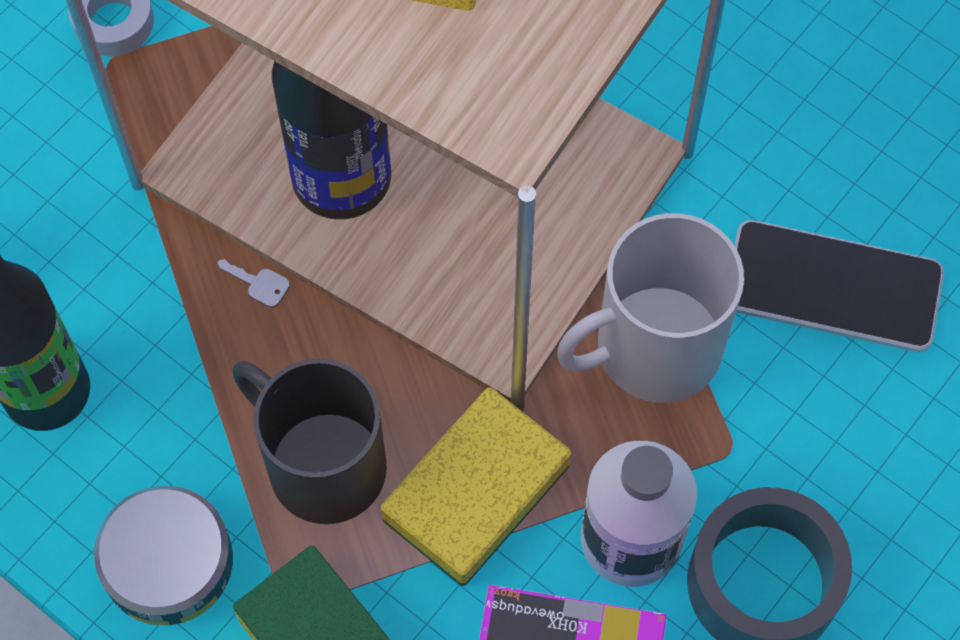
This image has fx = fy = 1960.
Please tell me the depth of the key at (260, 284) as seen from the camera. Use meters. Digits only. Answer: 1.34
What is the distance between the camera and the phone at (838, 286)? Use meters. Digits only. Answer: 1.34
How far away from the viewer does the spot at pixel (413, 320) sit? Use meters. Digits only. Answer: 1.32
